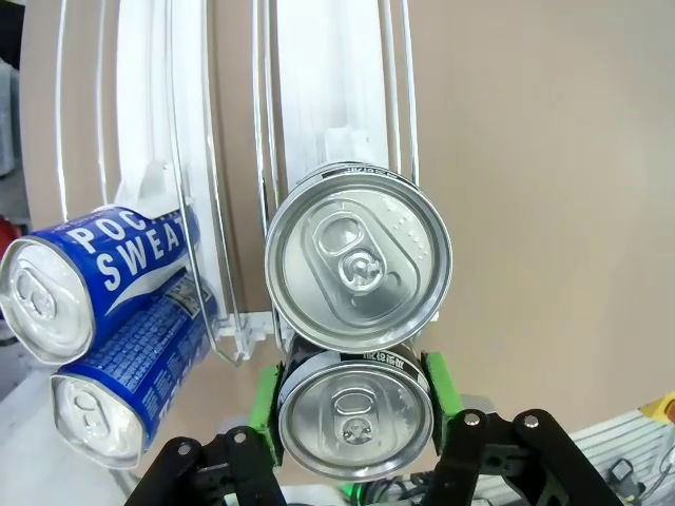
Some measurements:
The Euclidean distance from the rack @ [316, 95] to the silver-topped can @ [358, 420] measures 18.9 centimeters.
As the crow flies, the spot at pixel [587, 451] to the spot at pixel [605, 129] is 55.3 centimeters.
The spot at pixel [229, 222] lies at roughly 24.1 centimeters from the camera.
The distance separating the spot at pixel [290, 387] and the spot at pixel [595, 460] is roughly 69.4 centimeters.
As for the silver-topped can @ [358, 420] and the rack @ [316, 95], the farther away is the rack.
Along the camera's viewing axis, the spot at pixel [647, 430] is 52.2 centimeters out.
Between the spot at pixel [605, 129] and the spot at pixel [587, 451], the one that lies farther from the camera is the spot at pixel [587, 451].
